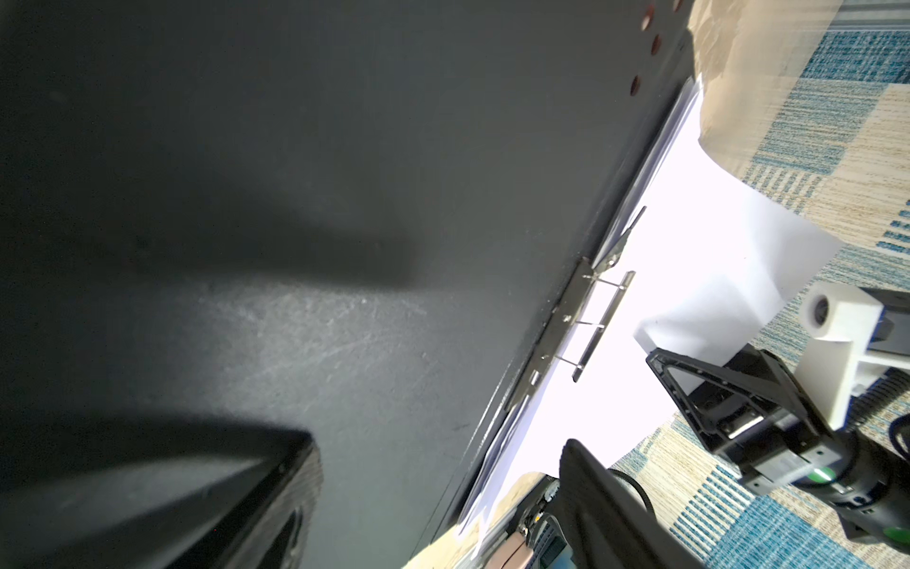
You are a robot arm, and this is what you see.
In 3D, how far are the fingertips from the metal clip at (563, 317)? (Unit: centimetres)
10.5 centimeters
